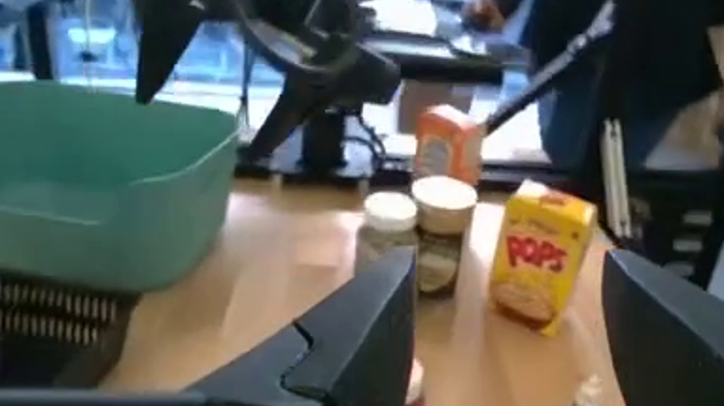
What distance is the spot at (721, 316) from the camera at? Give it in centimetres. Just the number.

7.2

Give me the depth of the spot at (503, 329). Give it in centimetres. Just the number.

55.7

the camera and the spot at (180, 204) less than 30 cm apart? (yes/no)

no

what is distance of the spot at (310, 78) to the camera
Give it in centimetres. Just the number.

35.0

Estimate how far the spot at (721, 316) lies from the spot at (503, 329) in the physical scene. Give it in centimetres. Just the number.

50.2

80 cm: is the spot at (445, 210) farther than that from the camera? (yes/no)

no

